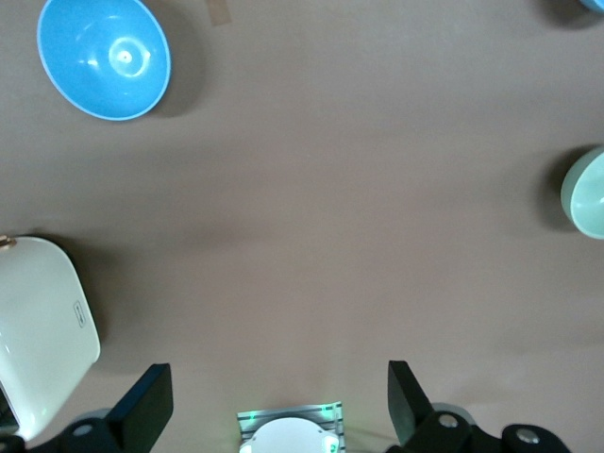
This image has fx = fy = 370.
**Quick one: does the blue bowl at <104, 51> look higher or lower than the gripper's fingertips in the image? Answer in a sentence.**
The blue bowl at <104, 51> is higher in the image.

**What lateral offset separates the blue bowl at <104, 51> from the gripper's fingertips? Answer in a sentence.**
The left-right offset of the blue bowl at <104, 51> with respect to the end effector is 8.8 inches to the left.

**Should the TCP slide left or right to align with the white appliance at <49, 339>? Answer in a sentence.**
Aligning the TCP with the white appliance at <49, 339> requires a shift to the left.

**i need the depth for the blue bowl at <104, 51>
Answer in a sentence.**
Looking through the camera, the blue bowl at <104, 51> is about 16.6 inches away.

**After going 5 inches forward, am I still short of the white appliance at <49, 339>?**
Yep.

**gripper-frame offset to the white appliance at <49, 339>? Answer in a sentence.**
Shift 12.5 inches to the left, 4.0 inches down and 11.4 inches forward.

